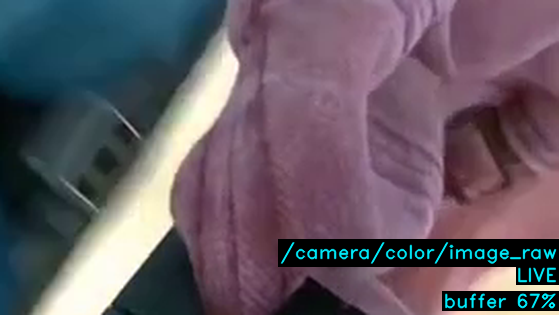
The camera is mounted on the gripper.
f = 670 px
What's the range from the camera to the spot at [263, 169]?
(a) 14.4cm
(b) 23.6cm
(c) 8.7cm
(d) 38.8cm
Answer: c
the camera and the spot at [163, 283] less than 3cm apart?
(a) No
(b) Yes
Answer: a
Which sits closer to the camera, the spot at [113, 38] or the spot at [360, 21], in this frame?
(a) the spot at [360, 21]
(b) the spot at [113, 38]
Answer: a
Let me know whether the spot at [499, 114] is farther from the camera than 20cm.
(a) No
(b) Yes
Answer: a
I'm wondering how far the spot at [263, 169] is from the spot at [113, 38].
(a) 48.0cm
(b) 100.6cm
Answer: a
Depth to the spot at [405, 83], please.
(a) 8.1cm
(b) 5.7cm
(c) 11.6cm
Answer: c
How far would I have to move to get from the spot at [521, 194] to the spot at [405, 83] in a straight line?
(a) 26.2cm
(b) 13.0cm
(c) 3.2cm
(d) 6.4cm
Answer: d
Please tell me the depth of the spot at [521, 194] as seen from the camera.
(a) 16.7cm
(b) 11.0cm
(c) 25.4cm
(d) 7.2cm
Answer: a
